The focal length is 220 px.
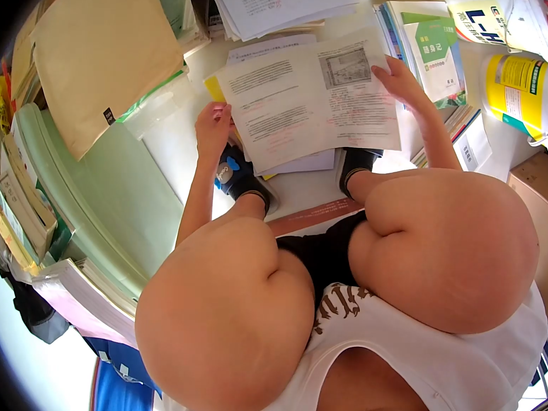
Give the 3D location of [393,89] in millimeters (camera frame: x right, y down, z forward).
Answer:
(203, -205, 299)

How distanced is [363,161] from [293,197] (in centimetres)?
21.7

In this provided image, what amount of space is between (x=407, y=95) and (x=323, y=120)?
9.09 inches

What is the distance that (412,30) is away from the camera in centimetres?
29.4

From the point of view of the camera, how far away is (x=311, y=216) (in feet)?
1.979

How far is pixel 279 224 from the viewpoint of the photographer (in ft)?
2.071

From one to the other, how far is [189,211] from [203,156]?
10.9 centimetres

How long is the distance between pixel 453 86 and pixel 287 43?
0.453 metres

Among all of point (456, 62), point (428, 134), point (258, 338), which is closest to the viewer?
point (258, 338)

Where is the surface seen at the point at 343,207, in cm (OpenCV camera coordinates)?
(19.3, 0.7, 58.4)

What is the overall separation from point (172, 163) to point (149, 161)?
72 millimetres

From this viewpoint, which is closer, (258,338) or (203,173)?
(258,338)

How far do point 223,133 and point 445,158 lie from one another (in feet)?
1.394

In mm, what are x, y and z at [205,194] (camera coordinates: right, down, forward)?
(-130, -21, 399)

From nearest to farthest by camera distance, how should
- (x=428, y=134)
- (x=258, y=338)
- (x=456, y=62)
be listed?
(x=258, y=338), (x=428, y=134), (x=456, y=62)

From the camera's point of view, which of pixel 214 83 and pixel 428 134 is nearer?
pixel 428 134

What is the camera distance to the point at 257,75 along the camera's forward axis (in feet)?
1.390

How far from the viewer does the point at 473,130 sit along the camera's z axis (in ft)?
1.393

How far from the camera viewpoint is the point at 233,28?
0.255m

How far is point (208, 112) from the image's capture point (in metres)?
0.412

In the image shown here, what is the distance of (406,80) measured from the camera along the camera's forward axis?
10.83 inches

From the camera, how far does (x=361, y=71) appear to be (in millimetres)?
366

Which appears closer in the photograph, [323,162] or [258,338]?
[258,338]
